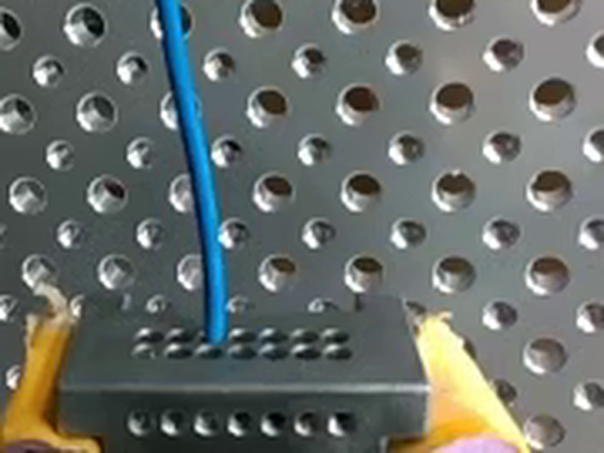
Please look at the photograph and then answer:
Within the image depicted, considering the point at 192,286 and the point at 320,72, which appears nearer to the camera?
the point at 320,72

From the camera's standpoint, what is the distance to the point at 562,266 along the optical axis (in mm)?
232

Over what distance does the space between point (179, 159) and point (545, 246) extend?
84mm

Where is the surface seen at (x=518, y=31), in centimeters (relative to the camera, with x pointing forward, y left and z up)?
(21.1, -4.4, 4.0)

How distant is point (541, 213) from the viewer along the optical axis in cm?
22.5

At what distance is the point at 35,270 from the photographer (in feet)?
0.81

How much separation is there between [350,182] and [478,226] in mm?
30

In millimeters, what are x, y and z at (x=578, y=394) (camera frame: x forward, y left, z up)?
(241, -64, -39)

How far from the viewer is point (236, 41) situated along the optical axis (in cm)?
21.9

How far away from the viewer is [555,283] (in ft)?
0.77

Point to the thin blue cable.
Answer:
[182, 75]

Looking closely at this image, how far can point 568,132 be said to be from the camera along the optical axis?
0.22 m

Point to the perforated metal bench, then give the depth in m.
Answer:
(598, 41), 0.213 m

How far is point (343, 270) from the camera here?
23.5 cm

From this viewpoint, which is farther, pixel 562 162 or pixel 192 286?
pixel 192 286

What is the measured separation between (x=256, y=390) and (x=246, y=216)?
0.406 feet

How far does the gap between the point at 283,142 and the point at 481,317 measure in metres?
0.06

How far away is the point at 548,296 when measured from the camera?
0.23 m
